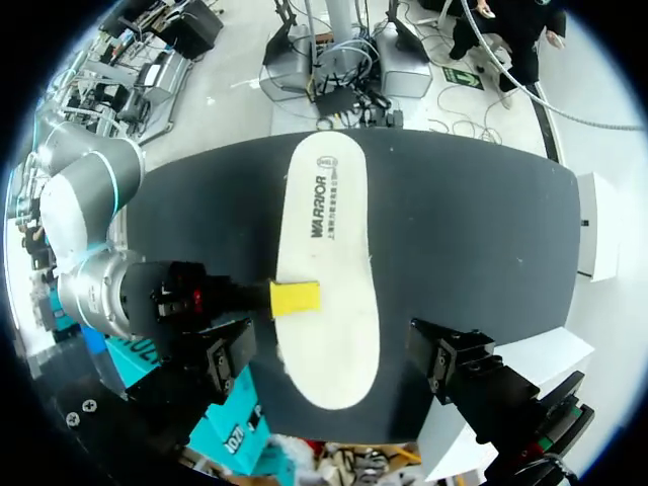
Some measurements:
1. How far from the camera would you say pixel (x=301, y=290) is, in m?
~0.154 metres
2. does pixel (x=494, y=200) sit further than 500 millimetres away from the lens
no
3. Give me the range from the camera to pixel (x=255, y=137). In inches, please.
~41.1 inches
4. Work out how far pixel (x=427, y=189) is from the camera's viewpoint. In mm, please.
~291 millimetres
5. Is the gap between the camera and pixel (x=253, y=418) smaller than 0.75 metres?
yes
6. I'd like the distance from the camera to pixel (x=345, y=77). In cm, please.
~81.2 centimetres
